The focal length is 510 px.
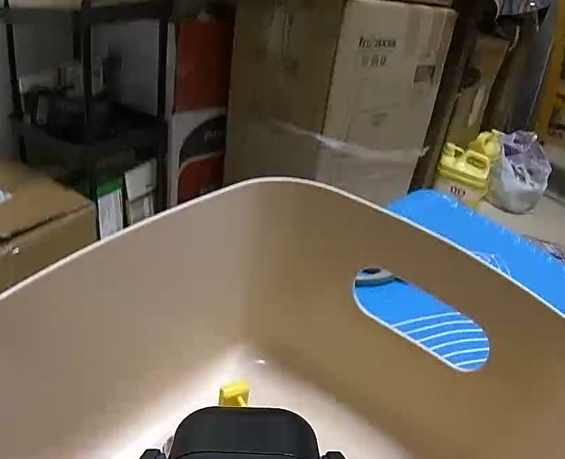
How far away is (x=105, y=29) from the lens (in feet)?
3.291

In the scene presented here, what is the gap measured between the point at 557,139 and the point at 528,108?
0.165m

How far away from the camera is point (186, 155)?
3.471 feet

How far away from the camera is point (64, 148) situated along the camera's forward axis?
2.964 feet

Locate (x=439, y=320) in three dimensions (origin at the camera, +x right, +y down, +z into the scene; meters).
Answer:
(0.120, 0.065, 0.373)

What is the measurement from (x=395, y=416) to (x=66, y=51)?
1089 millimetres

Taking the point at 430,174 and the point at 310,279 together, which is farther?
the point at 430,174

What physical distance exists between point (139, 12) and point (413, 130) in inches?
24.14

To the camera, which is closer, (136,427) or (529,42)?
(136,427)

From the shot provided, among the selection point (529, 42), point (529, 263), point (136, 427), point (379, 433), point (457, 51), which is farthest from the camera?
point (529, 42)

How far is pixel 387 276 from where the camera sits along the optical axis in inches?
15.68

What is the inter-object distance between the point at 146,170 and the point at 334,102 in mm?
412

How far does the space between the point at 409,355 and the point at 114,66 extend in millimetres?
979

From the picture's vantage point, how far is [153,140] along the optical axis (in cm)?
99.1

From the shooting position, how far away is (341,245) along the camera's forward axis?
0.268 metres

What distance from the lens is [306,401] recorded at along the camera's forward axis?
0.288 meters

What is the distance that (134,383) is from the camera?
0.794 ft

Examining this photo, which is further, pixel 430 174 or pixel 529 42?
pixel 529 42

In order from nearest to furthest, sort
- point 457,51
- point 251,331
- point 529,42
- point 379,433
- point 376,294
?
point 379,433
point 251,331
point 376,294
point 457,51
point 529,42

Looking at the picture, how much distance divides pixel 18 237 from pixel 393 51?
0.723m

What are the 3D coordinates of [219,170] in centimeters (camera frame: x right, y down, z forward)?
(-13.7, -13.2, 112.7)

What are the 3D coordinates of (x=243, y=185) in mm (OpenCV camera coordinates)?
(-19, -22, 251)

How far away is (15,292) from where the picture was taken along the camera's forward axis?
16.7 cm
